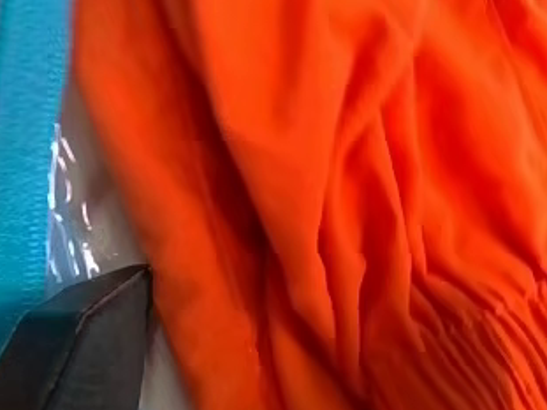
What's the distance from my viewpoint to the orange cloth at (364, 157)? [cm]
10.4
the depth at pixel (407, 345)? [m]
0.099
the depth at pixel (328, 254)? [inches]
3.9
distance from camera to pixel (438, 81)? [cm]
11.6
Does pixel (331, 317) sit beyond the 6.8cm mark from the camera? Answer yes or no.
yes
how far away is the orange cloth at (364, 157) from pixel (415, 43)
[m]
0.025
